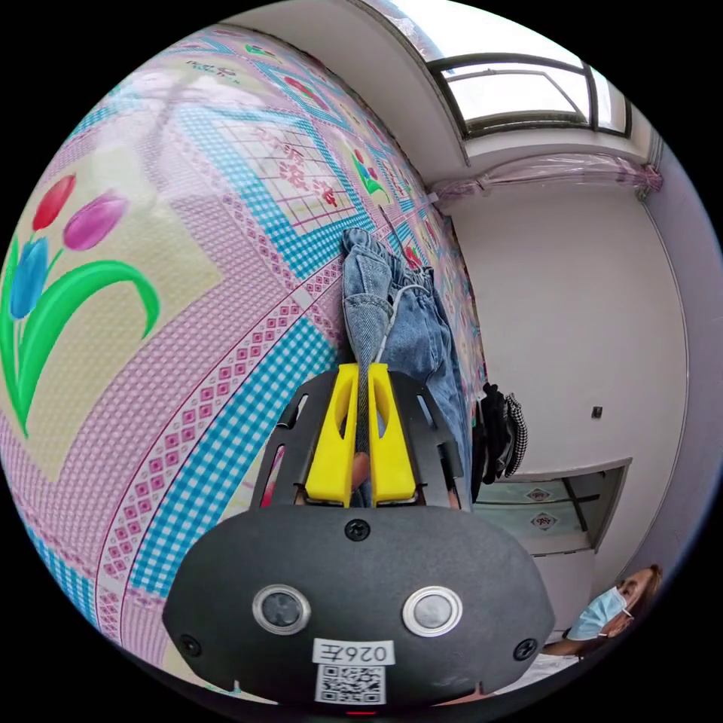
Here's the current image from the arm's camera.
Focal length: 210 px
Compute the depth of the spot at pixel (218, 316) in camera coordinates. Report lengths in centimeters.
11.5 cm.
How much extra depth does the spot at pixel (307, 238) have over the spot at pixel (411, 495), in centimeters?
12.8 cm.
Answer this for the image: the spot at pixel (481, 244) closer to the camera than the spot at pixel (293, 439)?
No.
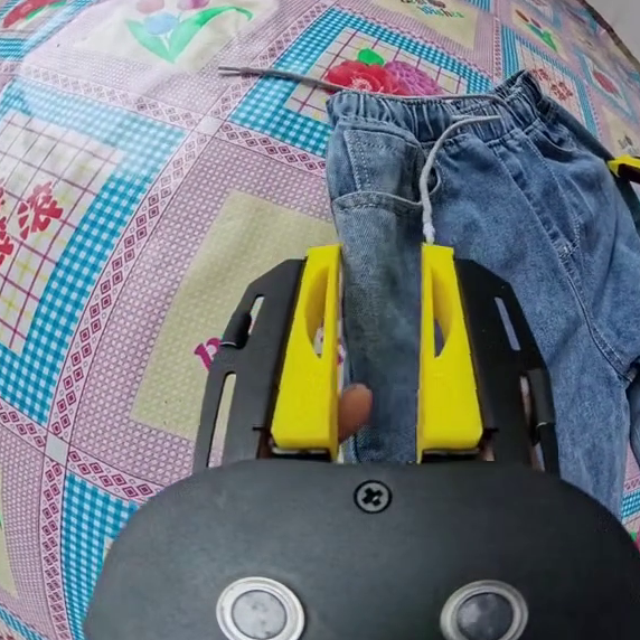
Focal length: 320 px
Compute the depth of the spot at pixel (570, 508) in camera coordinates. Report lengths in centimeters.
4.2 cm.
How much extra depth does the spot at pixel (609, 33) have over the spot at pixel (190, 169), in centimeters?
30.1 cm.
